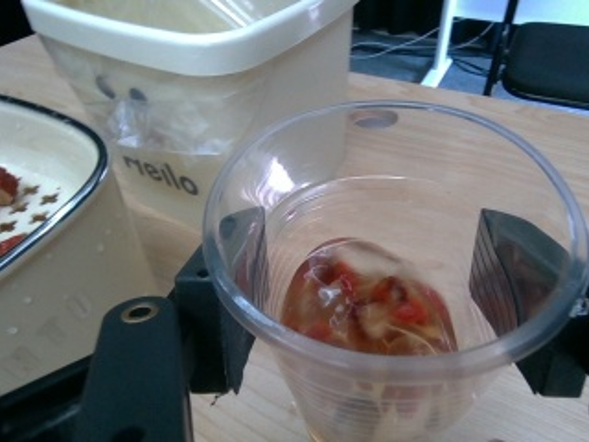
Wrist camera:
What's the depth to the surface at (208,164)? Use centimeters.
approx. 23.9 cm
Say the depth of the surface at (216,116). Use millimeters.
approx. 207 mm
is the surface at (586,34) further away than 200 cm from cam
no
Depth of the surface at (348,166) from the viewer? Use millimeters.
approx. 128 mm
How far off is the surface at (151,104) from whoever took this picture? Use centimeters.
approx. 21.6 cm
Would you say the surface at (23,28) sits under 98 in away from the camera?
yes
